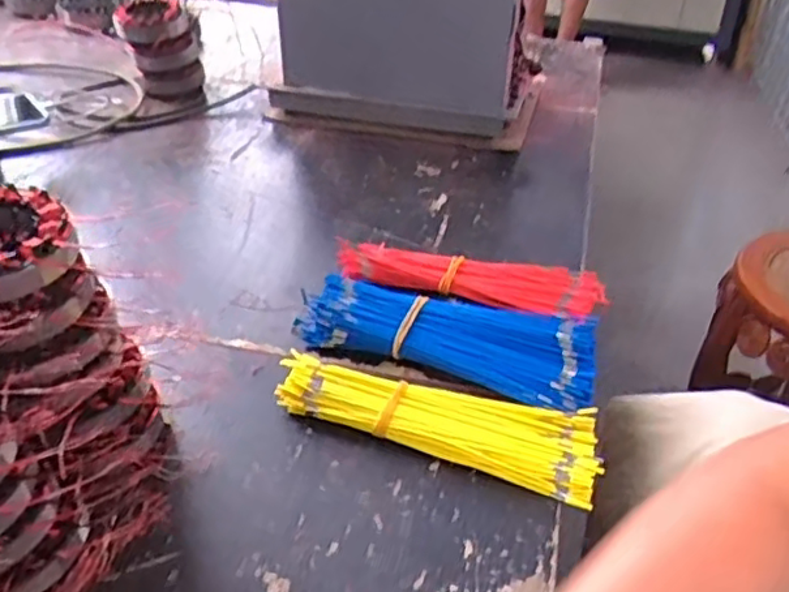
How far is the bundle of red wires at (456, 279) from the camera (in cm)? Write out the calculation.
Endpoints: (339, 264), (605, 298)
Actual span ≈ 25.3 cm
Span in the image = √((605 − 339)² + (298 − 264)²) = 268 px
Focal length ≈ 740 px
Depth = focal length × actual span ÷ span in the image = 740 × 25.3 ÷ 268 = 69.9 cm
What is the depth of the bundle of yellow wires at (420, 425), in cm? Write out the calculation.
Endpoints: (281, 363), (601, 463)
Actual span ≈ 25.2 cm
Span in the image = √((601 − 281)² + (463 − 363)²) = 335 px
Depth = focal length × actual span ÷ span in the image = 740 × 25.2 ÷ 335 = 55.7 cm
